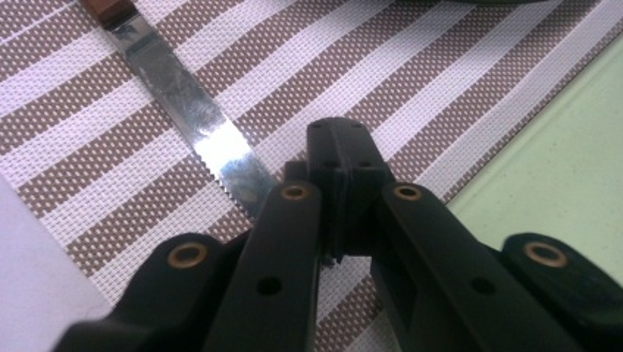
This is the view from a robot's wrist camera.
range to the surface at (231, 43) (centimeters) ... 11.3
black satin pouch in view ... no
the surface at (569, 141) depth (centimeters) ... 11.9
